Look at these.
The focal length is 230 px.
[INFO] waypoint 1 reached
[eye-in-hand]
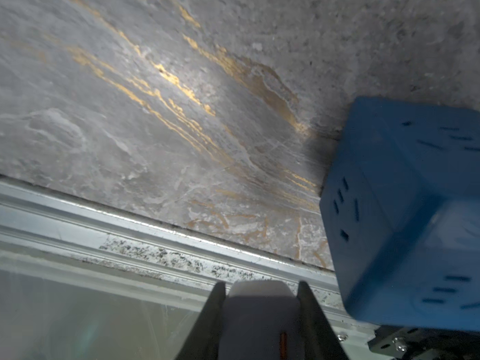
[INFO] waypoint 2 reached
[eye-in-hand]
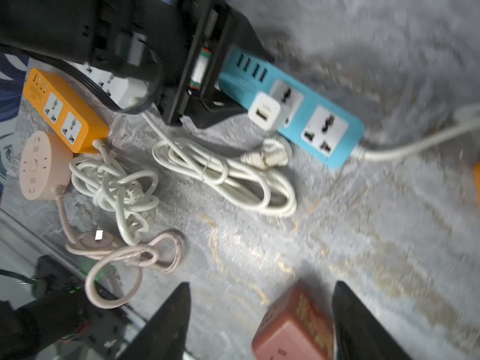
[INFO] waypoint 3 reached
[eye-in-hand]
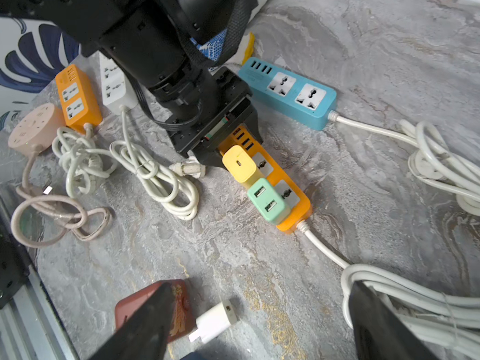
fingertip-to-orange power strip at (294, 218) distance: 17.1 cm
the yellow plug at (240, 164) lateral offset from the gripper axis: left by 2.9 cm
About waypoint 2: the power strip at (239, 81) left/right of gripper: left
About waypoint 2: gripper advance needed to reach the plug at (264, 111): 14.2 cm
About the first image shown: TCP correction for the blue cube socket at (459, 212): right by 4.6 cm; up by 5.4 cm
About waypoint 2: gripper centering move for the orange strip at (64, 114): left by 29.0 cm; up by 0.2 cm
